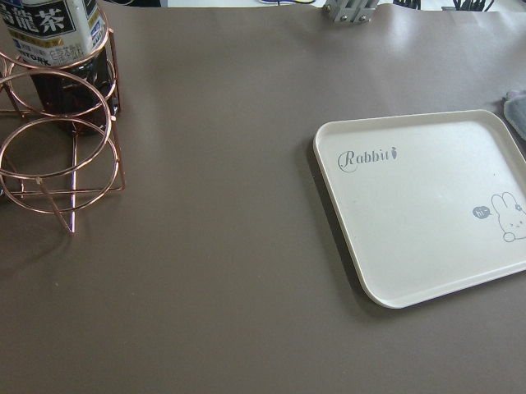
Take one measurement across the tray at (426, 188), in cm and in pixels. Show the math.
Actual size: about 22.4 cm
Edges: (407, 115), (461, 288)
Size in the image = sqrt((461 - 407)^2 + (288 - 115)^2) = 181 px
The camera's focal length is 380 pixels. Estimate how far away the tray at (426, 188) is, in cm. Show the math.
Distance = focal length * actual size / size in the image = 380 * 22.4 / 181 = 47.0 cm
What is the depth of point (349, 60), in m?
0.53
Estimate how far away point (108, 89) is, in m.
0.34
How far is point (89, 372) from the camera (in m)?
0.30
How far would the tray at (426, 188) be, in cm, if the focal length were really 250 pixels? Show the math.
Distance = focal length * actual size / size in the image = 250 * 22.4 / 181 = 30.9 cm
